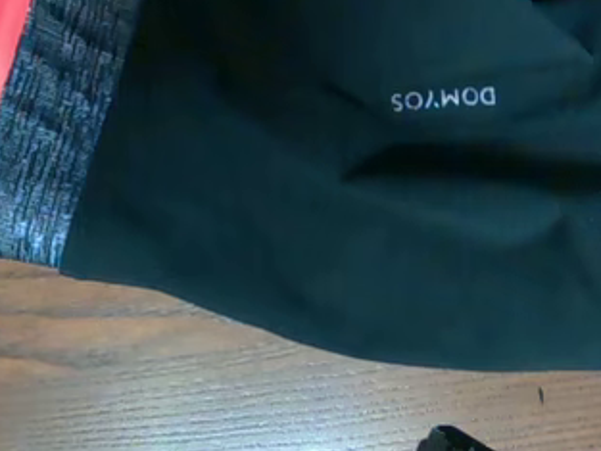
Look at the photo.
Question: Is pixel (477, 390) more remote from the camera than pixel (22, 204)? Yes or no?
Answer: yes

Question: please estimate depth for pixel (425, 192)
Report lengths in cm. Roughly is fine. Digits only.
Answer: 24

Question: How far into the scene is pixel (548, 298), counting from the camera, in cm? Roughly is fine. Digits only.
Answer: 25

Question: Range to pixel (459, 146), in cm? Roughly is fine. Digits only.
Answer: 25

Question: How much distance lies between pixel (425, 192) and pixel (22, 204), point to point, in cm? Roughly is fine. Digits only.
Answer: 15

